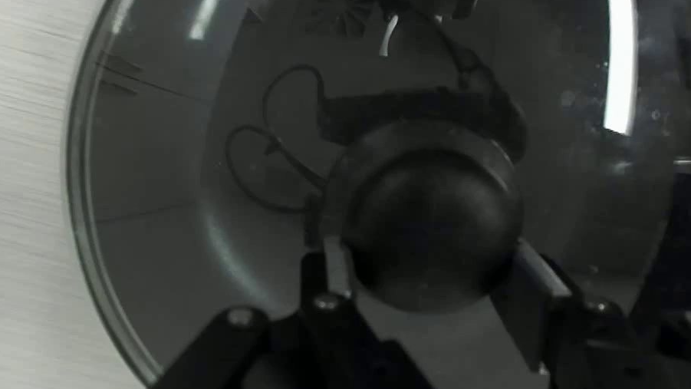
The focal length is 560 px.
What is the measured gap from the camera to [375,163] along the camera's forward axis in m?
0.160

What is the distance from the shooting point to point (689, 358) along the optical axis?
11.6 cm

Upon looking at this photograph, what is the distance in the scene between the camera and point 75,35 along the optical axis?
305 mm

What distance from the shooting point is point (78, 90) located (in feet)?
0.673

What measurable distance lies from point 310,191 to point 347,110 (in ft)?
0.107

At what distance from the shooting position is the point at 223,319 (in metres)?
0.117

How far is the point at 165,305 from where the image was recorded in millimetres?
217

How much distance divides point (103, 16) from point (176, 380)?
15.2 cm

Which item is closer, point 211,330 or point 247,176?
point 211,330

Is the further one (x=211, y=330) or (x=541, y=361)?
(x=541, y=361)

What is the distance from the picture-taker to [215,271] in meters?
0.218

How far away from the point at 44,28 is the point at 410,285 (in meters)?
0.263

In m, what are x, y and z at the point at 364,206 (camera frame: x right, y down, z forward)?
(0.005, 0.003, 0.157)

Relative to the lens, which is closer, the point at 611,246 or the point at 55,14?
the point at 611,246

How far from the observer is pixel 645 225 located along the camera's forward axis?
205 mm

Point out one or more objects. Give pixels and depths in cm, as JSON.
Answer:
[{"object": "black knob", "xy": [436, 218], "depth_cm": 15.4}]

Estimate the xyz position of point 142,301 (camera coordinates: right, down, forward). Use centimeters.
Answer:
(-8.0, 4.2, 21.6)
